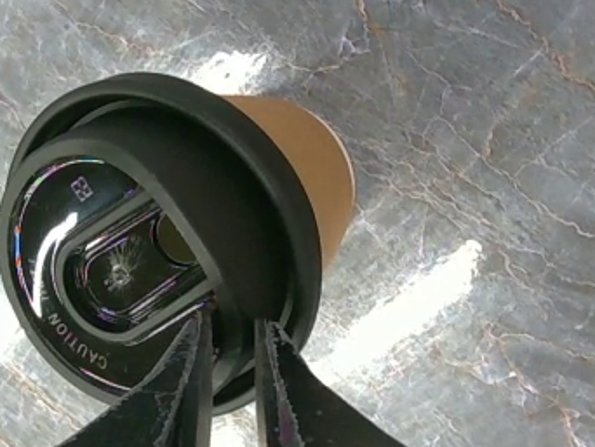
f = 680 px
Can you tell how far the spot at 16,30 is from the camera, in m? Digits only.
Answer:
0.269
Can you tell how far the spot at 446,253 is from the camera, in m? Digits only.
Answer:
0.239
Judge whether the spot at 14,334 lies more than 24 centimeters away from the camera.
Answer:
yes
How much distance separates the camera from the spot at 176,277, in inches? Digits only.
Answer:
6.0
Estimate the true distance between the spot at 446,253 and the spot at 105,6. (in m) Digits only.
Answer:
0.155
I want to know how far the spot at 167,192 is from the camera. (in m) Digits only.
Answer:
0.138
